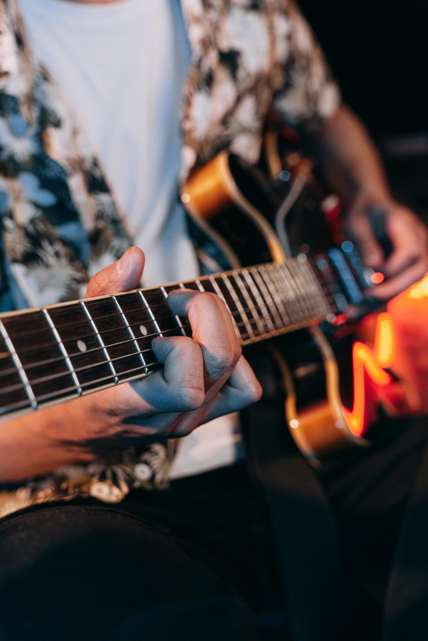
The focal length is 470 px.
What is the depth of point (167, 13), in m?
0.459
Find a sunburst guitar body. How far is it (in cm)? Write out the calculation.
Position in the image: (333, 348)
Endpoints: (228, 153), (369, 443)
Span in the image = √((369 - 228)² + (443 - 153)²) = 322 px
Physical span ≈ 32.0 cm
Depth = focal length × physical span / span in the image = 470 × 32.0 / 322 = 46.7 cm
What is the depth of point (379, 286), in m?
0.534
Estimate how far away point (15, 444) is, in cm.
32.7
